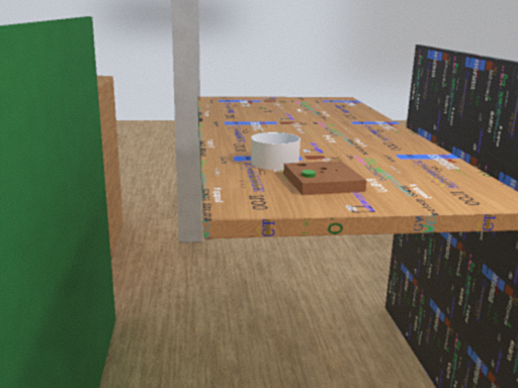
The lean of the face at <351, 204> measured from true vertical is 90 deg.
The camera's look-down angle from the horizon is 19 deg.
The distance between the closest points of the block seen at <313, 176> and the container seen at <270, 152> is 1.0 inches.
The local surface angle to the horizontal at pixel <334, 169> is 0 deg.
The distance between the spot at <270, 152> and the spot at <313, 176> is 4.9 inches.
